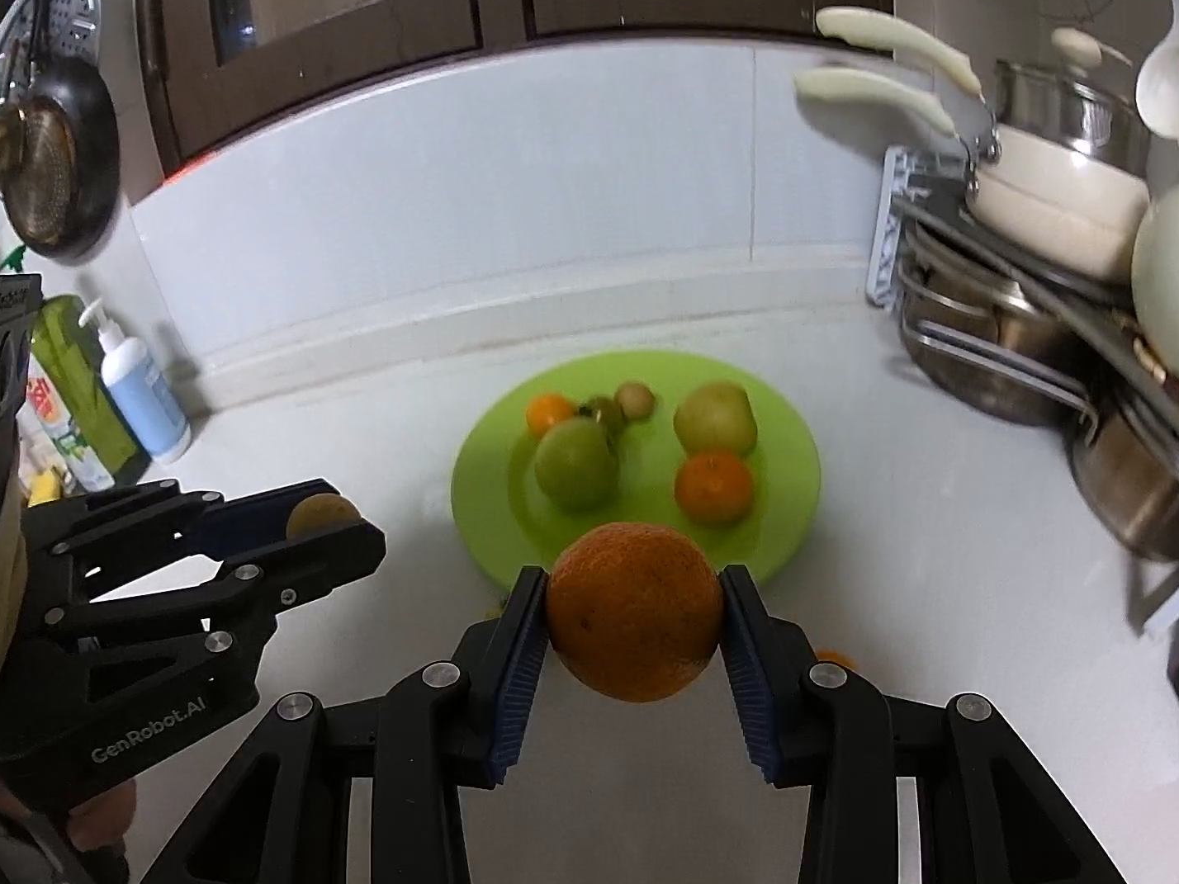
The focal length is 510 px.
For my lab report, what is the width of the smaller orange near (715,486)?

43 mm

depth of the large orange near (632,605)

96 mm

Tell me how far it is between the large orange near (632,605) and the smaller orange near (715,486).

172 mm

